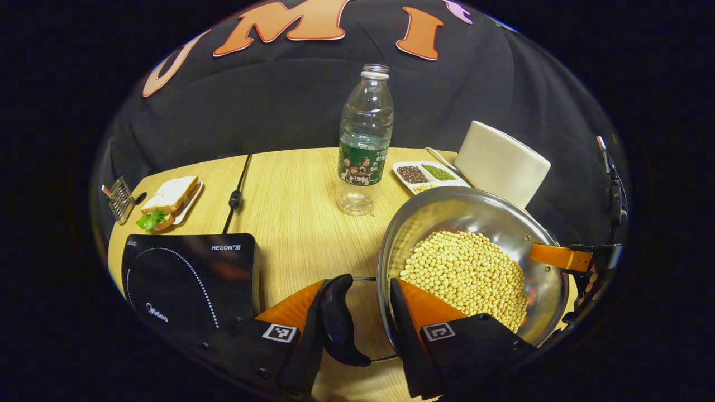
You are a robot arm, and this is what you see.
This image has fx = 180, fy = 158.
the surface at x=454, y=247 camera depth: 216 millimetres
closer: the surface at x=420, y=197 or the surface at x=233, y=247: the surface at x=233, y=247
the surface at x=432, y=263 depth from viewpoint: 197 millimetres
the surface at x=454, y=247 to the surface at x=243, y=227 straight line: 310 millimetres
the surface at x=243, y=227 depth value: 229 millimetres
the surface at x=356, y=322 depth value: 152 millimetres
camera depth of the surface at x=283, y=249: 213 millimetres
